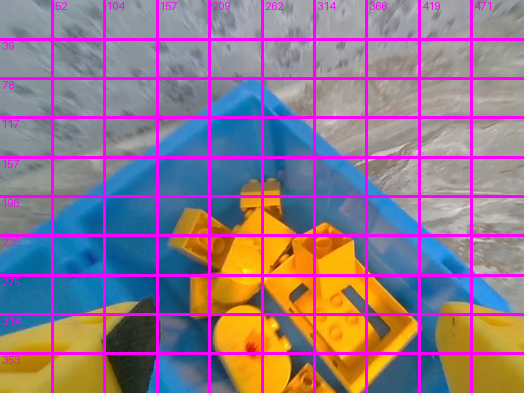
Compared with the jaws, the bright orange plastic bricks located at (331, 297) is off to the right.
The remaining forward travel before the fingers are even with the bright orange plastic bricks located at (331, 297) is 13.8 cm.
